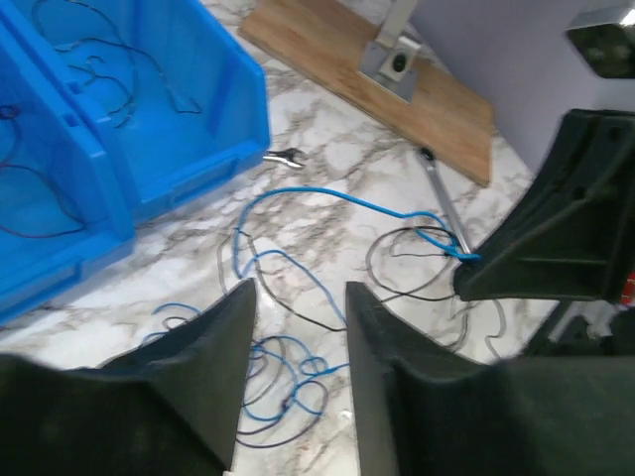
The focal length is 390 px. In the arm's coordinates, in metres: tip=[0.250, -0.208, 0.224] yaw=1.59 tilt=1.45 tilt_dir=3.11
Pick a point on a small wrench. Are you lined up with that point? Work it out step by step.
Small wrench: at (288, 158)
Spot straight below the gripper: (202, 392)
Offset right in the image ~ 0.055 m
Offset up in the image ~ 0.264 m
Image right, in the arm's axes = (cos(yaw), sin(yaw)) = (cos(1.59), sin(1.59)) = (-0.019, 1.000)
Image up, in the arm's axes = (-sin(yaw), cos(yaw)) = (-1.000, -0.019)
Move = offset right * image right + offset up * image up = 0.055 * (-0.019, 1.000) + 0.264 * (-1.000, -0.019) = (-0.265, 0.050) m
Target = tip + move = (0.250, -0.208) + (-0.265, 0.050) = (-0.015, -0.158) m
Distance to move = sqrt((-0.265)**2 + 0.050**2) = 0.270 m
Lined up (within 0.02 m)? 0.270 >= 0.02, so no
